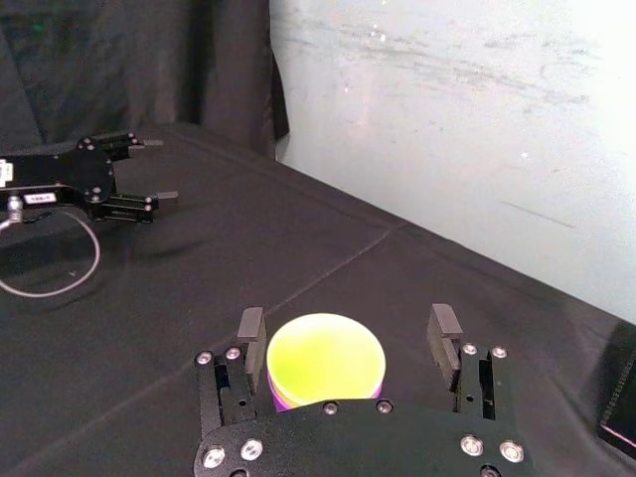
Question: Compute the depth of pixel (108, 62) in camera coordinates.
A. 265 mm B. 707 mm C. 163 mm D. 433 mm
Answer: B.

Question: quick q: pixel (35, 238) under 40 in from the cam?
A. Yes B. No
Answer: A.

